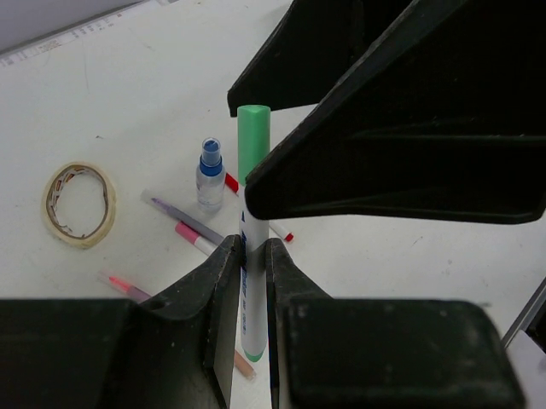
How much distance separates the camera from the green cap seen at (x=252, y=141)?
12.2 centimetres.
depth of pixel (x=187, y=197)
42.5 centimetres.
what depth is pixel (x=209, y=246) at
40.0 centimetres.
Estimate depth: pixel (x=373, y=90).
7.8 centimetres.
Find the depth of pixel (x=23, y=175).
40.2 centimetres.
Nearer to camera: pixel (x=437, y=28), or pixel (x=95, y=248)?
Pixel (x=437, y=28).
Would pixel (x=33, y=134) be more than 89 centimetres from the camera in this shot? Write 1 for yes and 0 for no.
0
